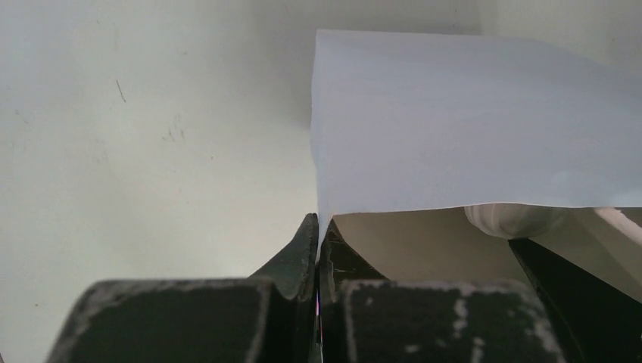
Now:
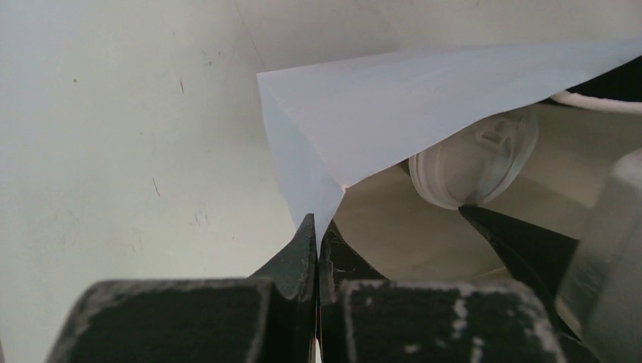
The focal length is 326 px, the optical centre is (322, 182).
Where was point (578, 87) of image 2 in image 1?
moved
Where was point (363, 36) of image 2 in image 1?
out of view
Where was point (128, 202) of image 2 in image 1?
[87, 106]
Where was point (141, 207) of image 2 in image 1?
[104, 114]
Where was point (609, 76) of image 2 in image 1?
out of view
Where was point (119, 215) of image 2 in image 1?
[78, 121]
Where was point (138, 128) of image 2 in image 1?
[93, 15]
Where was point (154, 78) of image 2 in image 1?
out of view
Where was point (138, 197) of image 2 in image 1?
[100, 101]
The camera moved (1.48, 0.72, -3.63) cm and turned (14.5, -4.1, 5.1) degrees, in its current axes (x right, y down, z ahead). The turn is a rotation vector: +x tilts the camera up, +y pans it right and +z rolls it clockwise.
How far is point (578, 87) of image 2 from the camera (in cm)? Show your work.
Match in image 1: it moved, so can't triangulate
Depth by eye ≈ 13.9 cm
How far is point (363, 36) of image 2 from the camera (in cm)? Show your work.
Match in image 1: out of view, so can't triangulate
Depth by eye ≈ 43.6 cm
